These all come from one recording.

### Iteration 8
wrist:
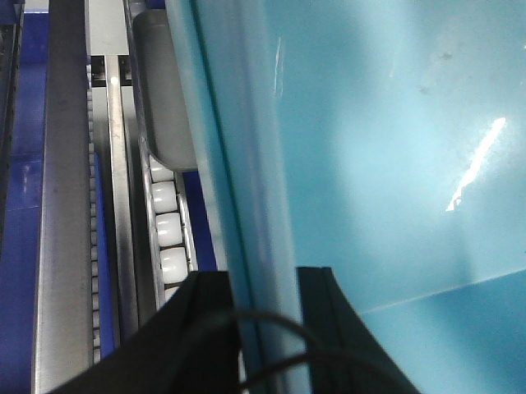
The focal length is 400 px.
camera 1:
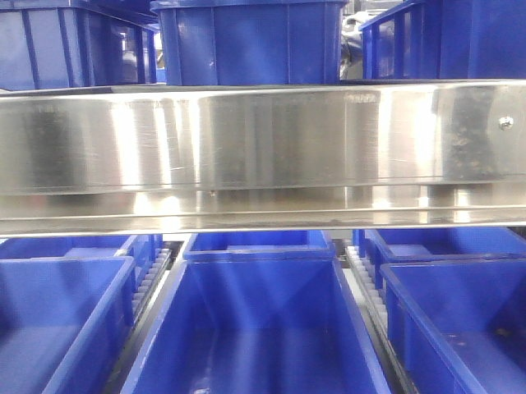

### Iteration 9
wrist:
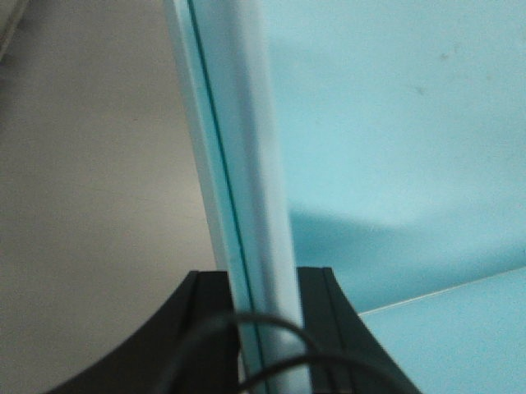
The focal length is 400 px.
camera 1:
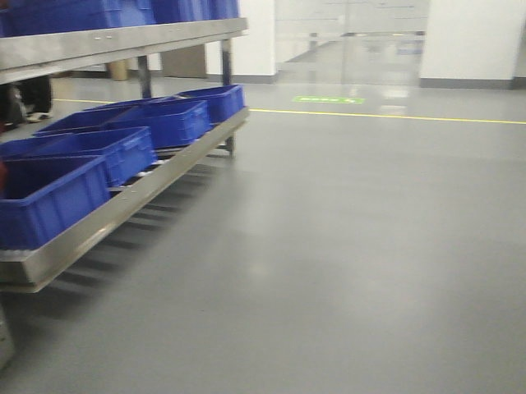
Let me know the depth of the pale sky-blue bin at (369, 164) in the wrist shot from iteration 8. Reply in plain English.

The distance between the lens and the pale sky-blue bin at (369, 164) in the wrist shot from iteration 8 is 20.8 centimetres.

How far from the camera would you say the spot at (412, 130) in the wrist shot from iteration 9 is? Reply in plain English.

Seen from the camera, the spot at (412, 130) in the wrist shot from iteration 9 lies at a depth of 17.7 centimetres.

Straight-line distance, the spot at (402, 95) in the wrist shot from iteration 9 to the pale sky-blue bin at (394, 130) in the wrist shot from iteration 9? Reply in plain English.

Measured in 3D, the distance from the spot at (402, 95) in the wrist shot from iteration 9 to the pale sky-blue bin at (394, 130) in the wrist shot from iteration 9 is 1.5 centimetres.

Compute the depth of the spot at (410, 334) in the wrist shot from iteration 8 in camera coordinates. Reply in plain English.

The spot at (410, 334) in the wrist shot from iteration 8 appears at a camera distance of 21.4 centimetres.

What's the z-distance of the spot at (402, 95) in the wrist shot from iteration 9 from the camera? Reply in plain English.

The spot at (402, 95) in the wrist shot from iteration 9 lies at roughly 17.1 centimetres from the camera.

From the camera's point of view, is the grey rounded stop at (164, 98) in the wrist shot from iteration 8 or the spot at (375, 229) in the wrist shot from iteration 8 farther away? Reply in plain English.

Looking at the spot at (375, 229) in the wrist shot from iteration 8 and the grey rounded stop at (164, 98) in the wrist shot from iteration 8, the one further back is the grey rounded stop at (164, 98) in the wrist shot from iteration 8.

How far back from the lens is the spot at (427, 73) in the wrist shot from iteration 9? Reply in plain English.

The distance between the lens and the spot at (427, 73) in the wrist shot from iteration 9 is 17.3 centimetres.

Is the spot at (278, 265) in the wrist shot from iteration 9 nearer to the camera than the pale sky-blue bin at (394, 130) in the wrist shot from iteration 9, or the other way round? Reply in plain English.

Between the pale sky-blue bin at (394, 130) in the wrist shot from iteration 9 and the spot at (278, 265) in the wrist shot from iteration 9, the one that comes first in depth is the spot at (278, 265) in the wrist shot from iteration 9.

